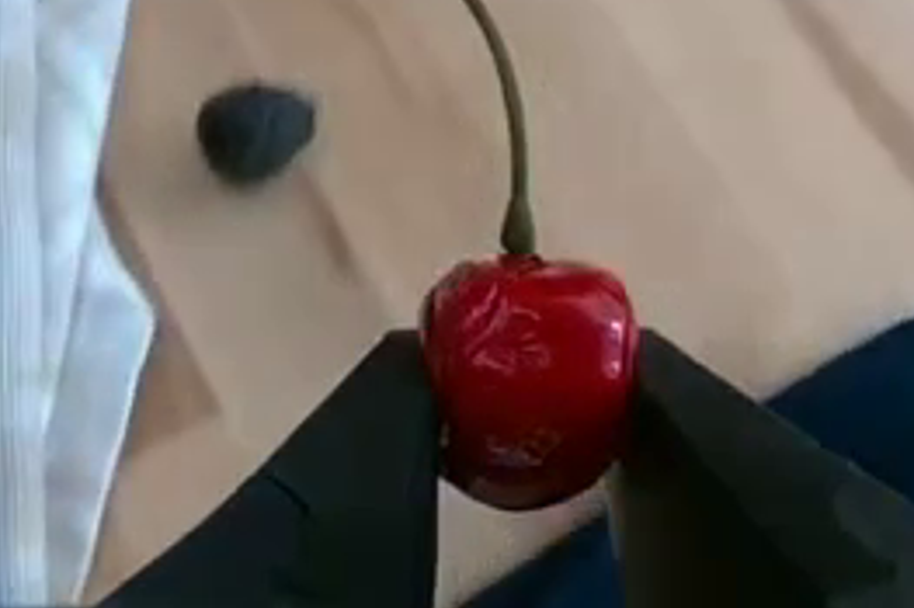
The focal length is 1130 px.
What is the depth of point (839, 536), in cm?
6.6
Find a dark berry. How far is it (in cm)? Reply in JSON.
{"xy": [255, 133], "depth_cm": 25.6}
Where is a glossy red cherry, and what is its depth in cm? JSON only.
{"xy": [533, 366], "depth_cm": 9.5}
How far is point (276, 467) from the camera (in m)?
0.076
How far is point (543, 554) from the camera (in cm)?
24.0
